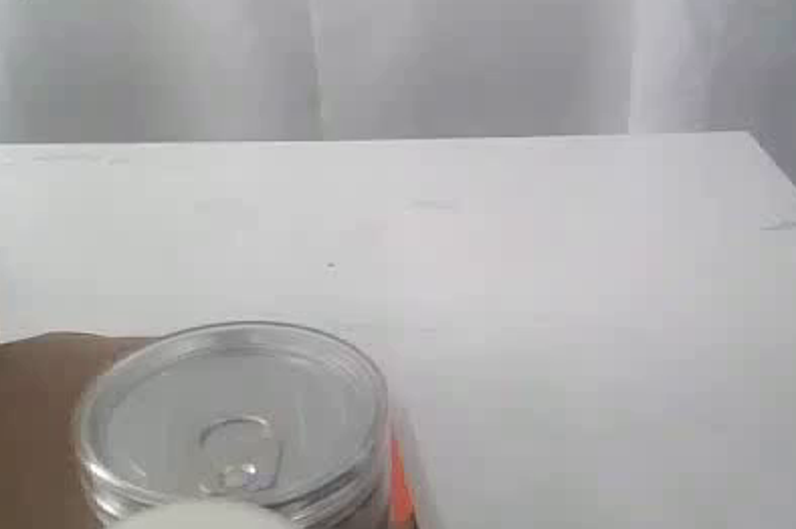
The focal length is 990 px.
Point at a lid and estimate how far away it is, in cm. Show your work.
Location: (257, 412)
Endpoints: (79, 413), (386, 429)
Size in pixels = √((386 - 79)² + (429 - 413)²) = 307 px
True size ≈ 7.0 cm
Distance = focal length · true size / size in pixels = 990 · 7.0 / 307 = 22.6 cm
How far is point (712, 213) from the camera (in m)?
0.587
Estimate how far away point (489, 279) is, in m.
0.526
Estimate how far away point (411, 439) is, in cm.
40.9
